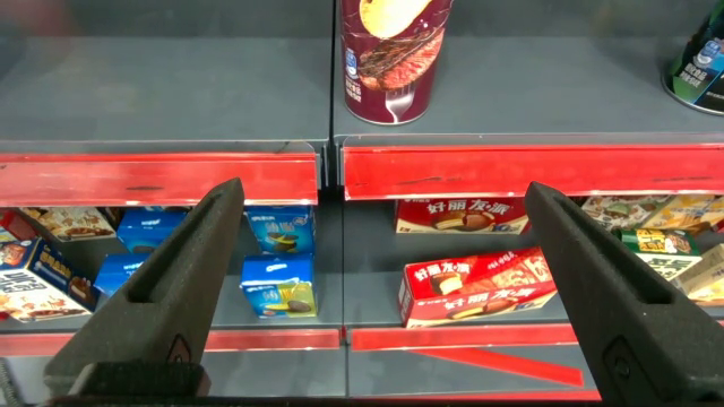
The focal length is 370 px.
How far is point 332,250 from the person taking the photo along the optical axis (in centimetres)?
55.9

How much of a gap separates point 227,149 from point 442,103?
15.8 cm

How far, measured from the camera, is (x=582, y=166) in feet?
0.84

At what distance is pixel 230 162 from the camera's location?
0.812 feet

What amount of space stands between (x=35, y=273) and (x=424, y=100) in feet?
1.53

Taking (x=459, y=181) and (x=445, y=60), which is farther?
(x=445, y=60)

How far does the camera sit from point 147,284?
0.265ft

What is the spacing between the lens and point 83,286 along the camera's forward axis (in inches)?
18.70

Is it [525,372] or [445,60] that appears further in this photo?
[525,372]

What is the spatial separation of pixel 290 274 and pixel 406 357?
0.36 meters

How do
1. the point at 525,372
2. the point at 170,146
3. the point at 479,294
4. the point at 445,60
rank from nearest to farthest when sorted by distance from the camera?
the point at 170,146 → the point at 445,60 → the point at 479,294 → the point at 525,372

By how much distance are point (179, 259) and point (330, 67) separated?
9.68 inches

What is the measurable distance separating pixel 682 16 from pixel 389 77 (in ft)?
1.02

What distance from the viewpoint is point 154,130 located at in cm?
25.3

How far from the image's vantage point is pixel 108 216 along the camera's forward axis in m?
0.53

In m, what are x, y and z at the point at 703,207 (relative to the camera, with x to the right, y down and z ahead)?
(0.504, 0.006, 0.536)

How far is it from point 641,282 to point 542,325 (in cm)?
49.8

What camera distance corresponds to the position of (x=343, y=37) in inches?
9.06

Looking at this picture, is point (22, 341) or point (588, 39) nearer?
point (588, 39)

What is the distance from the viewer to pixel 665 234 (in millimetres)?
460

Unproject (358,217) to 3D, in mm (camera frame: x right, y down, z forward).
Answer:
(-2, 23, 592)

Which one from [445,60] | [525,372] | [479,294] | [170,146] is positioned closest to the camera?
[170,146]

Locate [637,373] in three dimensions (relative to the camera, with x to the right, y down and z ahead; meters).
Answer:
(0.056, 0.034, 0.074)
